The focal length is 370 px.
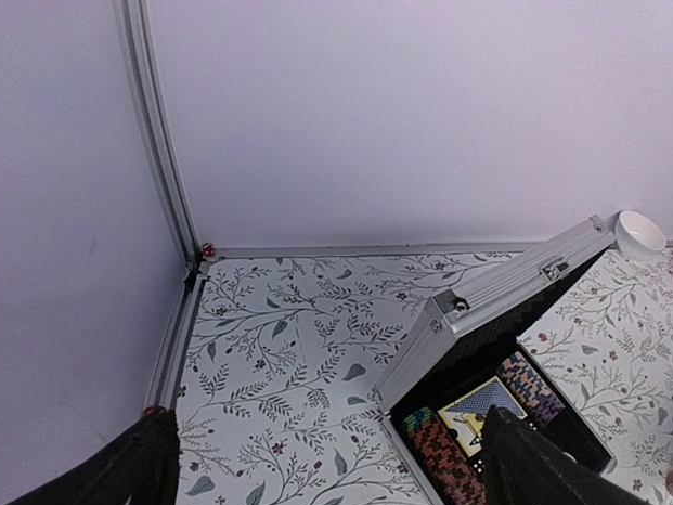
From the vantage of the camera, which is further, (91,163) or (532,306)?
(91,163)

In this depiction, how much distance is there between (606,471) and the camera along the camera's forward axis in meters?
0.312

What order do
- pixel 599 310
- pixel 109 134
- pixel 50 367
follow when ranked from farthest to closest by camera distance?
1. pixel 599 310
2. pixel 109 134
3. pixel 50 367

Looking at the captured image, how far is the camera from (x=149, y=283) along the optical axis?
48.0 cm

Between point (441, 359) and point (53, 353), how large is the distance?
1.104 feet

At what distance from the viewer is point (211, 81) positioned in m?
0.428

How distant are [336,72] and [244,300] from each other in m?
0.340

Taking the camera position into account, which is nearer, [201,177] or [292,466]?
[292,466]

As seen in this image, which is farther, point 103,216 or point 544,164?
point 544,164

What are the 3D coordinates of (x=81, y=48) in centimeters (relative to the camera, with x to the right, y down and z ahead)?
(-26.3, -21.1, 27.8)

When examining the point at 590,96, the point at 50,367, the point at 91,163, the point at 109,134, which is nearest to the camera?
the point at 50,367

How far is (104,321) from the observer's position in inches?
14.24

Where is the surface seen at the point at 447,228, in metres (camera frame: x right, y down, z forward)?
(0.188, -0.041, 0.610)

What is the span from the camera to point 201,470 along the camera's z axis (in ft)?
1.110

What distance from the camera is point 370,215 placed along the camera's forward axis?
586 mm

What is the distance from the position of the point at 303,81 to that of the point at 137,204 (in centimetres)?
27.5

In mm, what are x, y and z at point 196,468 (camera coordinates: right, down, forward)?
(-153, 239, 340)

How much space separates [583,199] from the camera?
57.6 centimetres

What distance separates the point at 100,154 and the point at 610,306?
772 millimetres

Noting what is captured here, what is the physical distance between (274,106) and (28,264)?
0.351 meters

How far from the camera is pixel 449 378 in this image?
35.9cm

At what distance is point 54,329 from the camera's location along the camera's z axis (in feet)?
0.888

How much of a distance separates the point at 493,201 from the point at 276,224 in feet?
1.185
